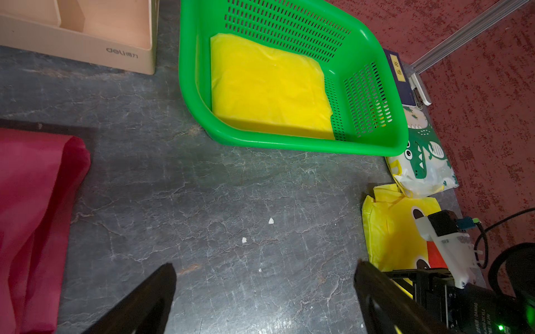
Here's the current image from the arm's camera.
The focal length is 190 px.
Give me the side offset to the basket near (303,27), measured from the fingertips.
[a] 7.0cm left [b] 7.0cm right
[b]
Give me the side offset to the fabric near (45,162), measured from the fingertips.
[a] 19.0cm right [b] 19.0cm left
[b]
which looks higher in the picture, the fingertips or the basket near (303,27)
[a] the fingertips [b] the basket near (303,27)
[b]
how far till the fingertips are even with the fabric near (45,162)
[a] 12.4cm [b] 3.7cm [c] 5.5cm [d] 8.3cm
[d]
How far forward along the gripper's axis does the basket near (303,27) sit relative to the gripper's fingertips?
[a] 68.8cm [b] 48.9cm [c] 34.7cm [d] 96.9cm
[c]
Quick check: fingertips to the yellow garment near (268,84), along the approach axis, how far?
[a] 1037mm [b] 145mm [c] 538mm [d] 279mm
[d]
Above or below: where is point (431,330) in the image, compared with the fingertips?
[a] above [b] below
[b]
